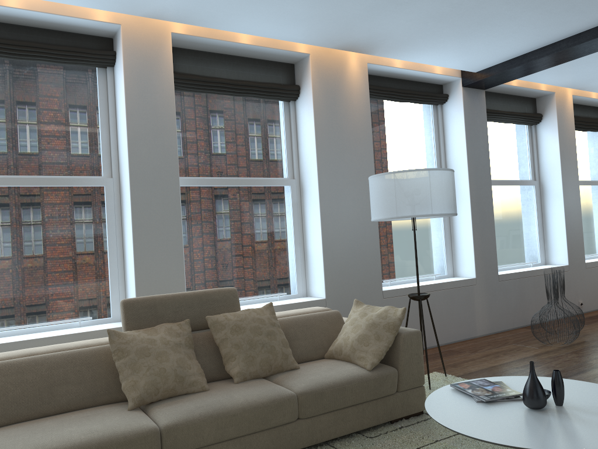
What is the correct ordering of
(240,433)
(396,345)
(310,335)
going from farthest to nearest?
(310,335) > (396,345) > (240,433)

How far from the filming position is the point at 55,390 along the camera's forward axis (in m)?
2.82

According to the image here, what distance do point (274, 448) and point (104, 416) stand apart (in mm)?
927

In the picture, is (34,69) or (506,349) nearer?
(34,69)

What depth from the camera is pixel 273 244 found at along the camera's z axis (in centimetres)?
499

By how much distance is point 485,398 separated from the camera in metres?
2.50

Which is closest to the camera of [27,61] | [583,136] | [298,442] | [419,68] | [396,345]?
[298,442]

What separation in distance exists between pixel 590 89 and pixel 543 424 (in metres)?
6.13

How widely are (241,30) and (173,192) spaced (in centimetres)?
145

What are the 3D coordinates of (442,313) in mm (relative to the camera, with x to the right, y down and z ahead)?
(1563, 971, 5646)

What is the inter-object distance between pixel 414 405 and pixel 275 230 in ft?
7.18

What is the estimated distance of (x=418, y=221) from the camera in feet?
19.7

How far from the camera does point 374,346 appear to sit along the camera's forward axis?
3.39m

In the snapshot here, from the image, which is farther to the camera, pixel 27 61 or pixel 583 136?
pixel 583 136

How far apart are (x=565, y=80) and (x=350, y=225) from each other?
11.8 feet

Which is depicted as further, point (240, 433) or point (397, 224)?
point (397, 224)

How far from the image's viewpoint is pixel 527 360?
4778 mm

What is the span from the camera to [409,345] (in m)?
3.43

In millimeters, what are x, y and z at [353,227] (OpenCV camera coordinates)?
(536, 32, 5085)

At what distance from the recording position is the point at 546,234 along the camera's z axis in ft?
23.5

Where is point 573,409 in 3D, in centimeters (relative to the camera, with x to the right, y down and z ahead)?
(123, 83, 233)

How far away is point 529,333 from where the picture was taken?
5.95 metres

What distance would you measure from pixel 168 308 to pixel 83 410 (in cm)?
76
